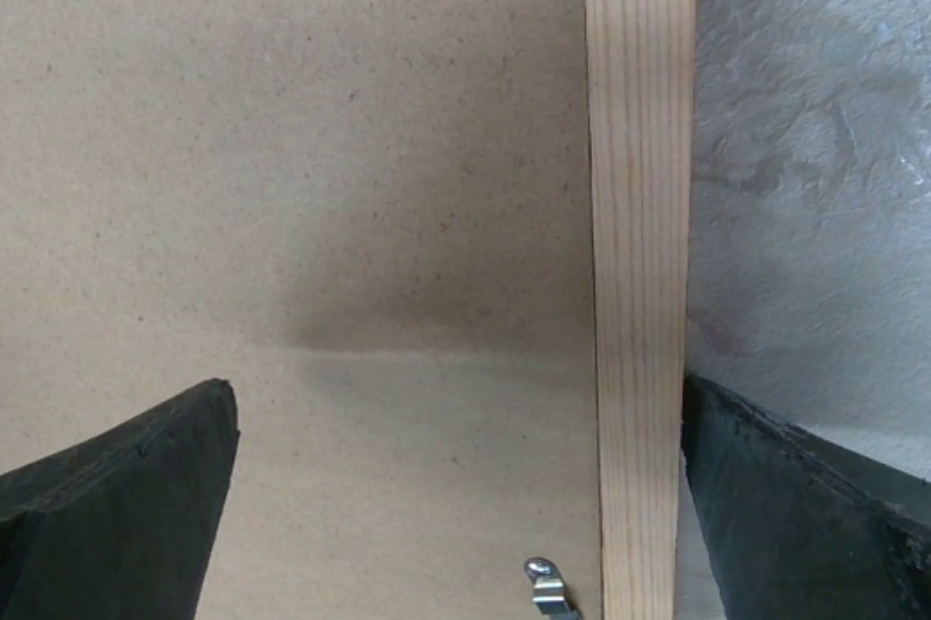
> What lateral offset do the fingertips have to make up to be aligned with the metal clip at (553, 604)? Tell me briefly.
23 millimetres right, approximately.
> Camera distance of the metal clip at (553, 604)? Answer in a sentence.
I'd estimate 183 millimetres.
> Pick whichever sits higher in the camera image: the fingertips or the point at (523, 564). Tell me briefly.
In the camera image, the fingertips appear higher than the point at (523, 564).
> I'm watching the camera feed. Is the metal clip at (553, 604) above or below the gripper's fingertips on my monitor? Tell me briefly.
The metal clip at (553, 604) appears below the gripper's fingertips in the picture.
